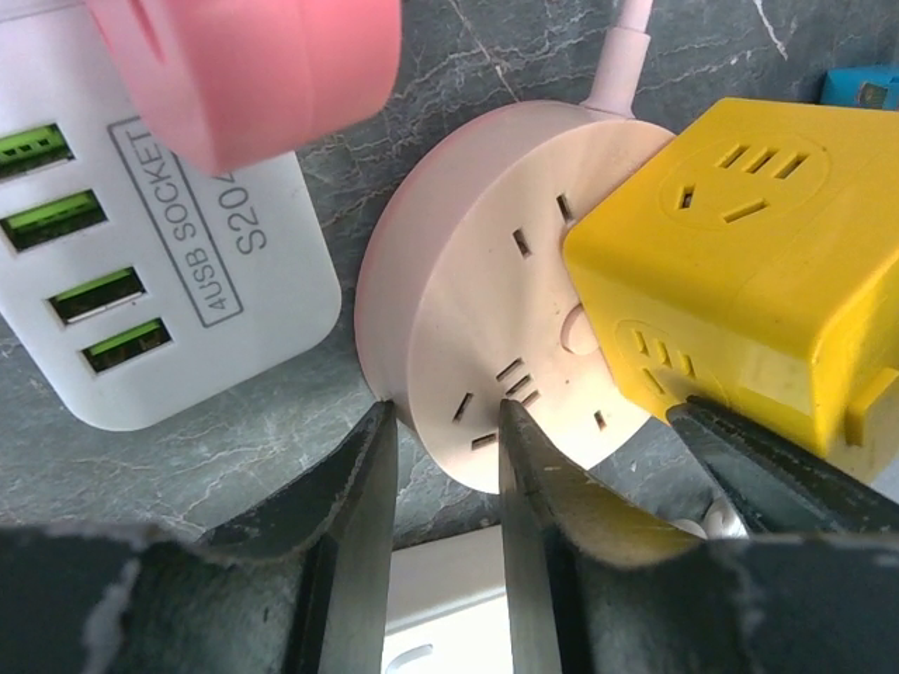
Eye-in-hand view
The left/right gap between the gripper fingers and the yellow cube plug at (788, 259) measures 2.3 in to the right.
